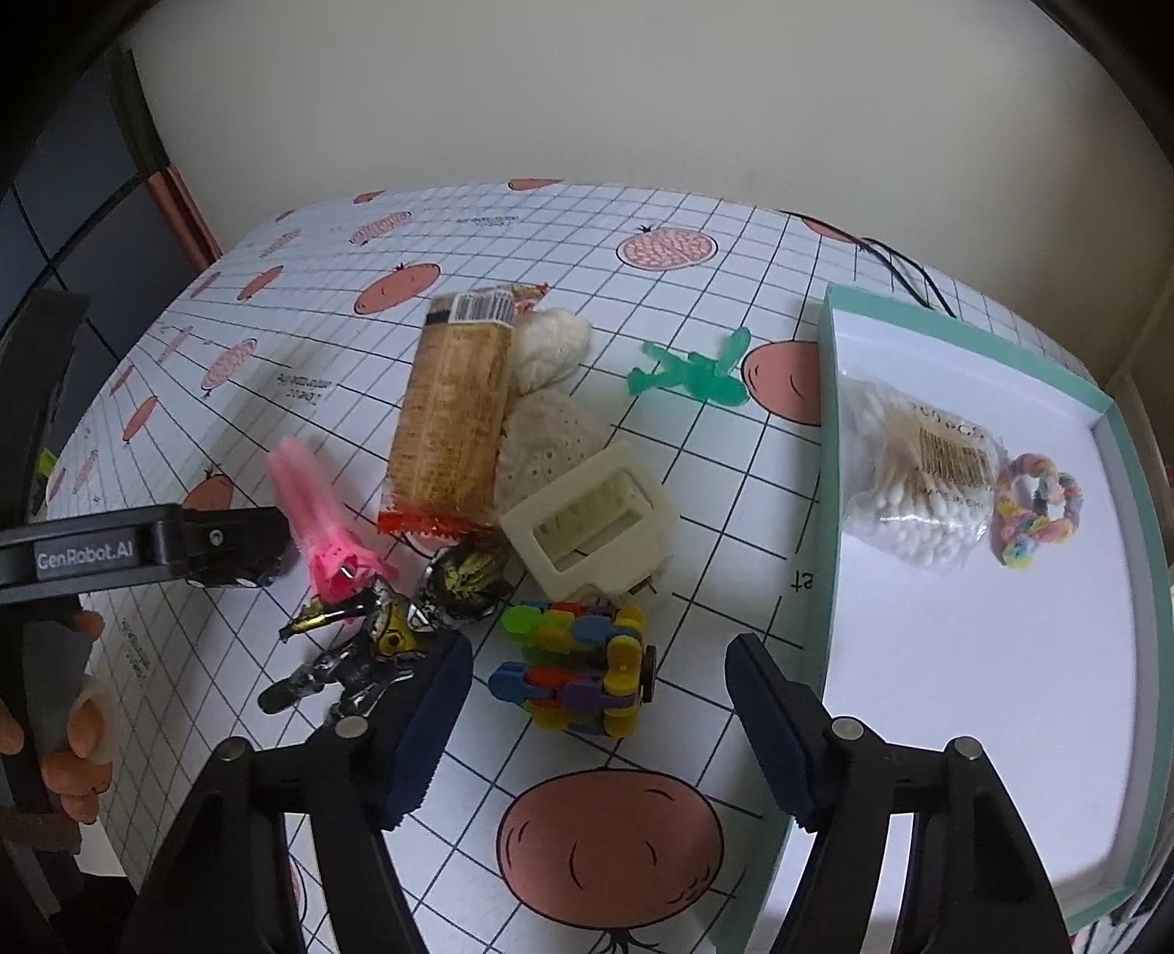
At a constant speed, which of the shiny black-and-gold toy at (x=381, y=638) or the green clip would the camera reach sooner if heading straight for it?
(a) the shiny black-and-gold toy (b) the green clip

(a)

When swapping the green clip and the shiny black-and-gold toy at (x=381, y=638), which object travels toward the left of the frame: the shiny black-and-gold toy at (x=381, y=638) or the green clip?
(a) the green clip (b) the shiny black-and-gold toy

(a)

Measuring distance in pixels from the image's bottom edge, which of the green clip or the multicoloured block toy at (x=576, y=668) is farther?
(a) the multicoloured block toy (b) the green clip

(b)

If depth keying removed only the more distant of the multicoloured block toy at (x=576, y=668) and the green clip, would the green clip stay in the picture?
(a) no (b) yes

(a)

If someone pokes the left side of the shiny black-and-gold toy at (x=381, y=638) from the camera's perspective, does it slide closer or farther with respect to the green clip?
(a) farther (b) closer

(b)

